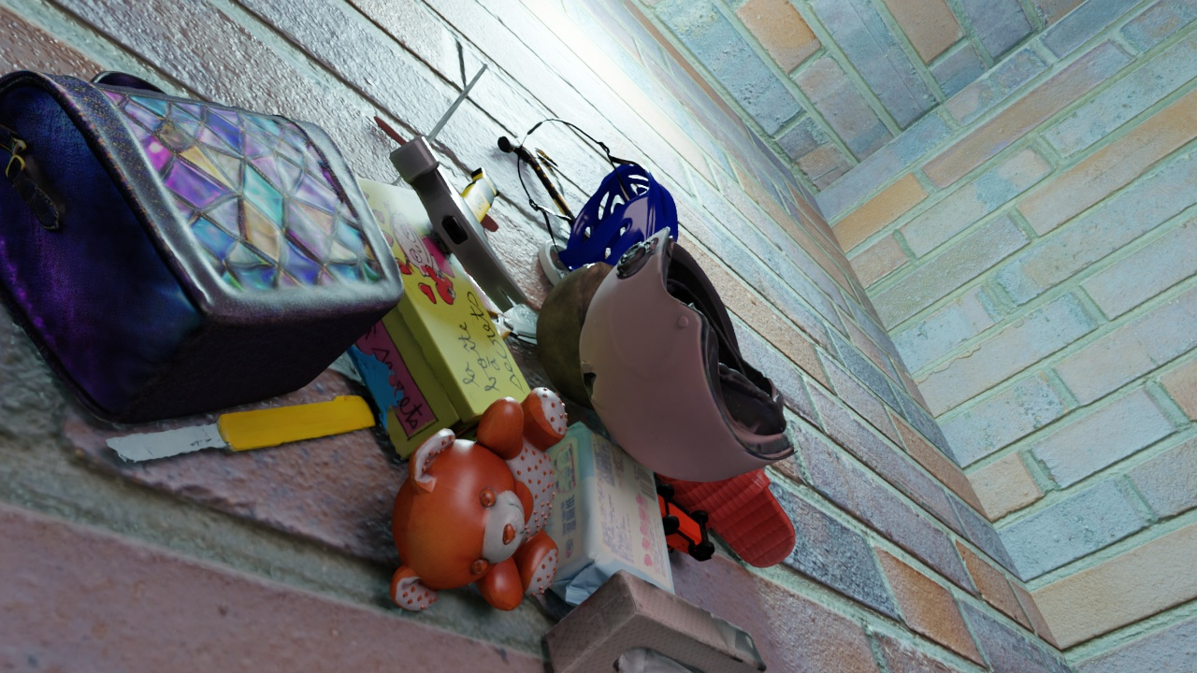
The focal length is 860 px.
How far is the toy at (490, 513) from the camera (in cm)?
62.3
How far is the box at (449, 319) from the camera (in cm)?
70.2
